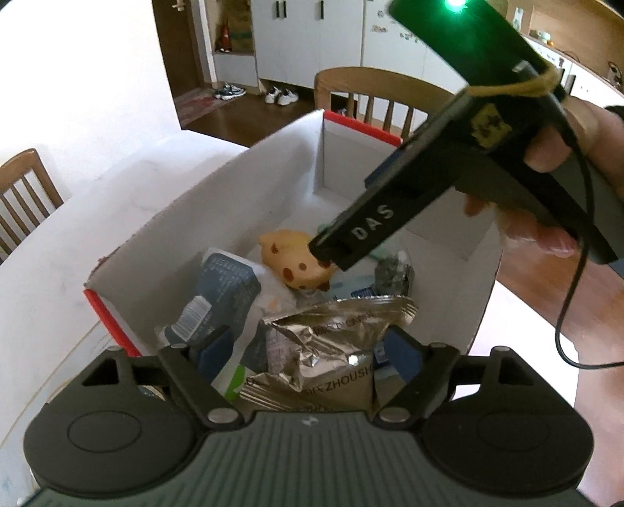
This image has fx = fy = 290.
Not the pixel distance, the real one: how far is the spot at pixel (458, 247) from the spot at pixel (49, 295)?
55.5cm

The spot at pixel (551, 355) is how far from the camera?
24.7cm

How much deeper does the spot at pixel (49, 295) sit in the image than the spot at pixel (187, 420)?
25.6cm

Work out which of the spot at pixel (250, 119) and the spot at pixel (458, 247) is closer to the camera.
the spot at pixel (458, 247)

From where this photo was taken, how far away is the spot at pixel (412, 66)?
139.6cm

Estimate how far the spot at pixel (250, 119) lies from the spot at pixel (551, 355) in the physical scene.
222.6cm

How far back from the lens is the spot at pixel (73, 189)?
85.7cm

